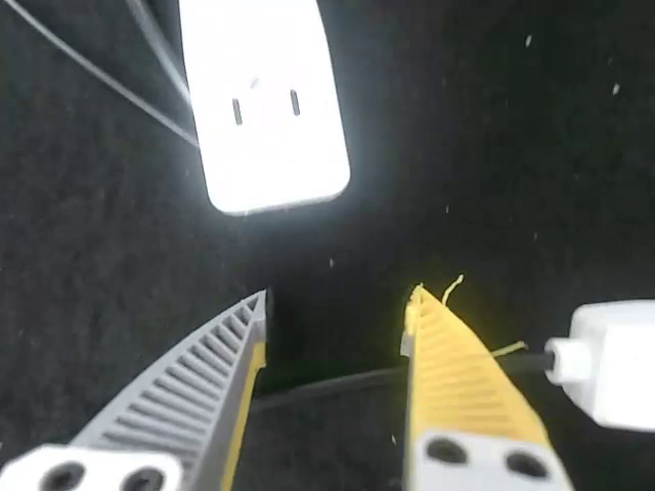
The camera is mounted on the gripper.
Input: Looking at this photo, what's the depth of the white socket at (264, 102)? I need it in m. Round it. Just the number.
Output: 0.10
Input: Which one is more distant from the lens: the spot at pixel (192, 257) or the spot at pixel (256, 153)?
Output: spot at pixel (192, 257)
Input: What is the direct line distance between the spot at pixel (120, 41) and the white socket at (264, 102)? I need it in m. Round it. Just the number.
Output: 0.05
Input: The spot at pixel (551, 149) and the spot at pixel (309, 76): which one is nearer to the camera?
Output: spot at pixel (309, 76)
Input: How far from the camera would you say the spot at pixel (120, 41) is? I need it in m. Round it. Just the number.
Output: 0.11
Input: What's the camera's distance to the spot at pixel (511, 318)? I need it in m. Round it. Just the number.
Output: 0.13
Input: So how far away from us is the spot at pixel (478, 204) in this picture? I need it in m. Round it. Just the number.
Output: 0.12
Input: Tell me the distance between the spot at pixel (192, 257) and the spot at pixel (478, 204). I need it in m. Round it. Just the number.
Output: 0.08
